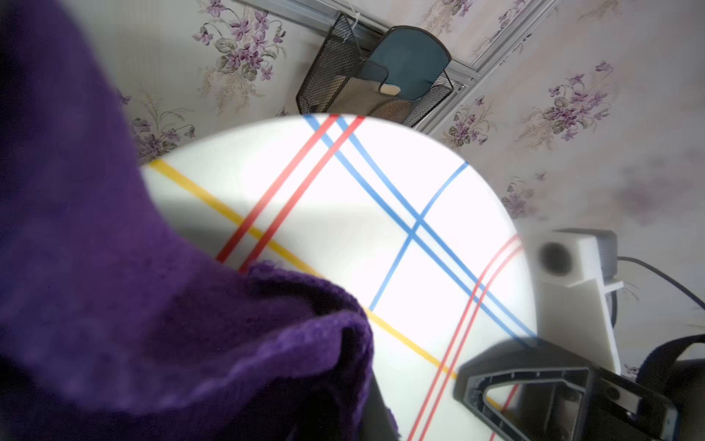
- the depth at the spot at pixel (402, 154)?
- 11.4 cm
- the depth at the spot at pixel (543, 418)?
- 14.1 cm
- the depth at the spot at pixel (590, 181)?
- 53.9 cm
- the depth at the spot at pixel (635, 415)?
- 13.2 cm
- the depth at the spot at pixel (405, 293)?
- 11.9 cm
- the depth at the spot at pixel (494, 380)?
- 13.4 cm
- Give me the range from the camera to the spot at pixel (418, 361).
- 12.0 cm
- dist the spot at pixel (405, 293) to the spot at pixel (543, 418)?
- 11.4 cm
